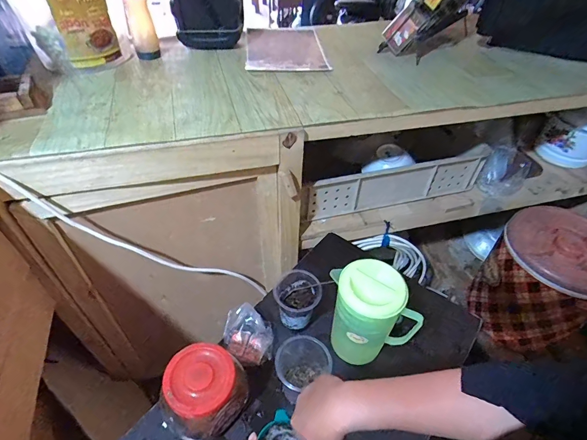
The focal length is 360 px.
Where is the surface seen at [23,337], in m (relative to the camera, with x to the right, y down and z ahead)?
(-0.518, 0.224, 0.679)

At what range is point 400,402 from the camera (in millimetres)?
387

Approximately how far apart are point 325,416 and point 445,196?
817mm

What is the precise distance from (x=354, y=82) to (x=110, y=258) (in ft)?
2.396

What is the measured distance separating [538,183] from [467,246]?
18.93 inches

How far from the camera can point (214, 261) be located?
3.114ft

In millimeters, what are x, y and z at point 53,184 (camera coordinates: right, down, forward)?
(-443, -65, 654)

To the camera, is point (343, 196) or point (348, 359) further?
point (343, 196)

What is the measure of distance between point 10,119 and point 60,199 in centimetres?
19.6

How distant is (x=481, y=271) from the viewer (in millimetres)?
1023

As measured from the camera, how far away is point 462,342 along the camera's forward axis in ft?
2.313

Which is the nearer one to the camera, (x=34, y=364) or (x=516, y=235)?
(x=34, y=364)

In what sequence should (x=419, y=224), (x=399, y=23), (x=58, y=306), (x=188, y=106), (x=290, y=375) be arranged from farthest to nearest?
(x=419, y=224) → (x=399, y=23) → (x=58, y=306) → (x=188, y=106) → (x=290, y=375)

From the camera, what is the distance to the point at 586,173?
114.0 centimetres

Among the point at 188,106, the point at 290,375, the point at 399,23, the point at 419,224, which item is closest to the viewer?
the point at 290,375

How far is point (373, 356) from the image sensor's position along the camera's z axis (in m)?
0.674

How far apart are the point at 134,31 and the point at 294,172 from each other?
555 millimetres

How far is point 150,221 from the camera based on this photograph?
2.657 feet

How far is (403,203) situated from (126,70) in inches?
32.18

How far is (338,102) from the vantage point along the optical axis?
792 mm

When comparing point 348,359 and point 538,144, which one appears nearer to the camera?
point 348,359

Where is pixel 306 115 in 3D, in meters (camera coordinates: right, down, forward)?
(0.028, -0.221, 0.754)

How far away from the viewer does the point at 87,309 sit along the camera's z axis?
90.7 centimetres
